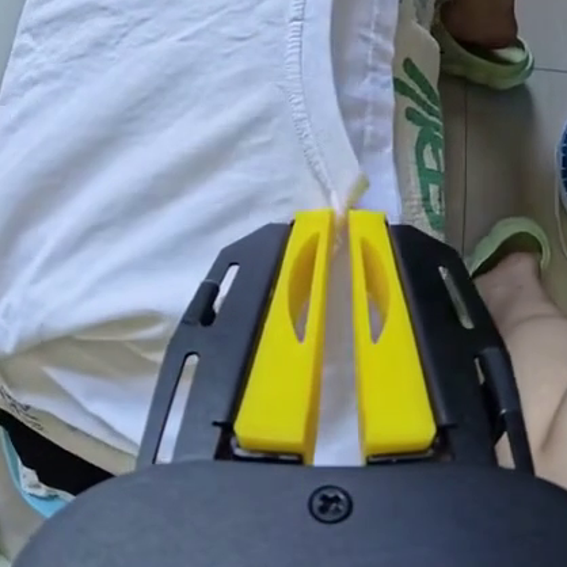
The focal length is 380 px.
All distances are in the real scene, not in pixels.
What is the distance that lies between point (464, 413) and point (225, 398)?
46 millimetres

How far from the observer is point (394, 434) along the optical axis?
0.07 m

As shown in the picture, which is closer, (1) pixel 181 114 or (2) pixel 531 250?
(1) pixel 181 114

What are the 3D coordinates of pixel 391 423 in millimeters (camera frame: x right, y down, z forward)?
(19, 27, 68)

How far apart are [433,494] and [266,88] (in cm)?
20.2

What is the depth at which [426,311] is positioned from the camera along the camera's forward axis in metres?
0.08

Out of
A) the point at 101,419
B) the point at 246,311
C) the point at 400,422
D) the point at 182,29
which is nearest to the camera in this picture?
the point at 400,422

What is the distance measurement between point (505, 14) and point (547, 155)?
11.55 inches

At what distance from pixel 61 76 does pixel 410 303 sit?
0.30m

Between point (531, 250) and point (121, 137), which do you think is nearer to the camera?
point (121, 137)

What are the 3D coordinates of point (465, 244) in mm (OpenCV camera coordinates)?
(346, -65, 665)

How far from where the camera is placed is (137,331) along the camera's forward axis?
221mm

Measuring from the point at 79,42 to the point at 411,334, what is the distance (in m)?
0.31

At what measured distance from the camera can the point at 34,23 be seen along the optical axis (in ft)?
0.82

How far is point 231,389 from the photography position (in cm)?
7.6

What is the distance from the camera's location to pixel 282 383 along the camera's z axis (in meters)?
0.08

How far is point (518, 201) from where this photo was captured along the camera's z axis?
617mm

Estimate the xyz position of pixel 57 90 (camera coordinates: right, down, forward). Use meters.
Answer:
(-0.179, -0.135, 0.239)

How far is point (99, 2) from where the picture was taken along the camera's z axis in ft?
0.73

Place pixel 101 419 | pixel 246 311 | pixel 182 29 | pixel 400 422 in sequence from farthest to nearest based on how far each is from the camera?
pixel 101 419 > pixel 182 29 > pixel 246 311 > pixel 400 422

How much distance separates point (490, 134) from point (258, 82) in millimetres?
610

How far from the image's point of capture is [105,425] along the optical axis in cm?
25.8

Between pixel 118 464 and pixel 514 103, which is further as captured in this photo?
pixel 514 103
